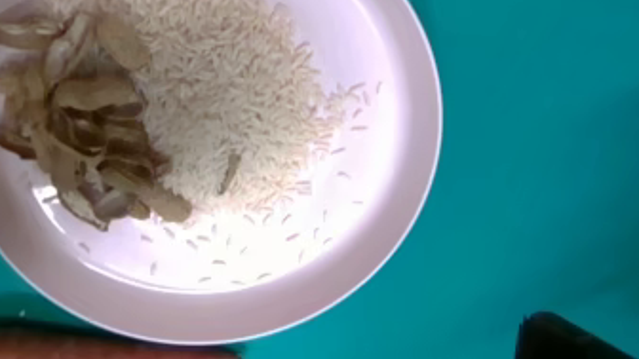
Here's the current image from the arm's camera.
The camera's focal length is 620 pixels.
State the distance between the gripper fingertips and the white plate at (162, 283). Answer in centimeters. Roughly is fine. 19 centimeters
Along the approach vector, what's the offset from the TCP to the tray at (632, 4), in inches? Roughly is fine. 7 inches
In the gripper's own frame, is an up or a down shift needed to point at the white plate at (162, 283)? Down
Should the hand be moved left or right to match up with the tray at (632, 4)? Right
